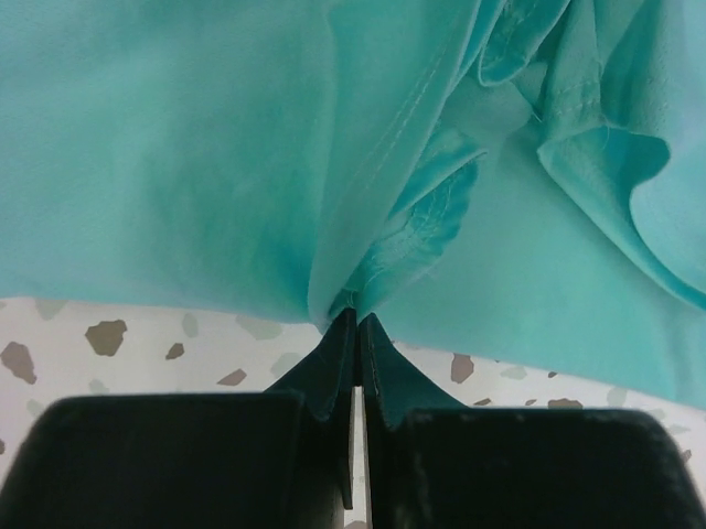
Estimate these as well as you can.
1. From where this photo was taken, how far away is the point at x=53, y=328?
0.180 meters.
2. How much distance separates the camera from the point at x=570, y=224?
0.184 meters.
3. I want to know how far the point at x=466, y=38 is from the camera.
0.120 meters.
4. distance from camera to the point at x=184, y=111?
0.149 meters.
